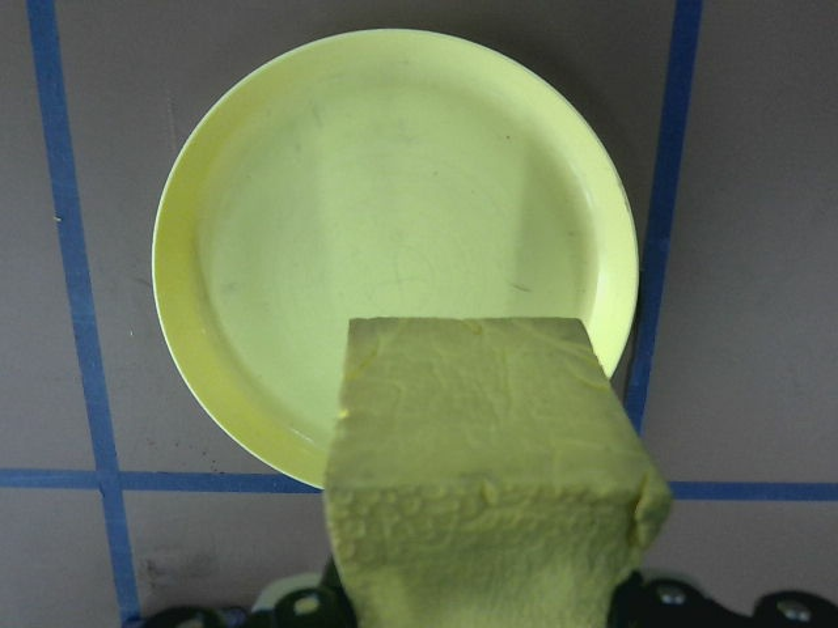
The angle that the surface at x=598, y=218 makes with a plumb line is 59 degrees.
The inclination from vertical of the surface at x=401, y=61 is 56 degrees.
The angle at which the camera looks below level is 72 degrees.
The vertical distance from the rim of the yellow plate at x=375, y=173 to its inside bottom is 1.5 centimetres.
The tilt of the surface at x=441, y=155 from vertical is 89 degrees.
